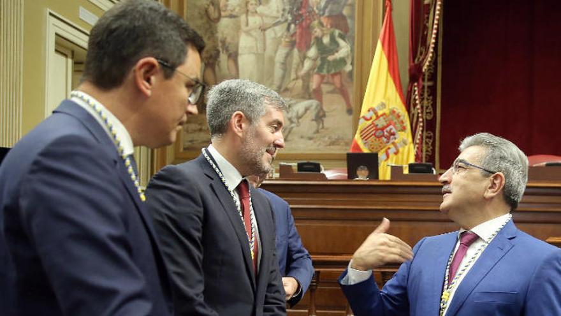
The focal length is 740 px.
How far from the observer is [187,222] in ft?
7.33

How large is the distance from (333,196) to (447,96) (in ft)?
13.3

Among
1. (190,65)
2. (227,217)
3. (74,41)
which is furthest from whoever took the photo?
(74,41)

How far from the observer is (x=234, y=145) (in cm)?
273

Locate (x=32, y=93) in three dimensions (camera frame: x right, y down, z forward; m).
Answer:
(-2.44, -0.63, 7.29)

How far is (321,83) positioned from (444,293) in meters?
6.99

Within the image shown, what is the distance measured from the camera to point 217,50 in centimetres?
994

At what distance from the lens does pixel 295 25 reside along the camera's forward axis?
9773 mm

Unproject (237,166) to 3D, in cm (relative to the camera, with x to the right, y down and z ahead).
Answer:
(-16, 3, 271)

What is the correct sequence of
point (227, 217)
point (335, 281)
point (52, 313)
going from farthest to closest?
point (335, 281) → point (227, 217) → point (52, 313)

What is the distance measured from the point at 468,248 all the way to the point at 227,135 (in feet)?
3.54

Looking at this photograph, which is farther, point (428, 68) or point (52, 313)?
point (428, 68)

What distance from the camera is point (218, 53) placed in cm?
993

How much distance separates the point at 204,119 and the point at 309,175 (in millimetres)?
3802

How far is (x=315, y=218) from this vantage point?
229 inches

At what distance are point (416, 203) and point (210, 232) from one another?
12.3 ft

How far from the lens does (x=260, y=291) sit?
245 cm

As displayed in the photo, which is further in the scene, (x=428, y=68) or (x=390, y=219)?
(x=428, y=68)

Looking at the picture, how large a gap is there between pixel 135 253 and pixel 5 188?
0.87 feet

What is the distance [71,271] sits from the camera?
1.25 m

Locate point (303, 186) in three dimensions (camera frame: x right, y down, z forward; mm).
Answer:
(185, 234, 6055)

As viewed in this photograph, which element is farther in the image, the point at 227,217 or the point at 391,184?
the point at 391,184

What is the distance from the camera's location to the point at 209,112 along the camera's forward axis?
2834 millimetres
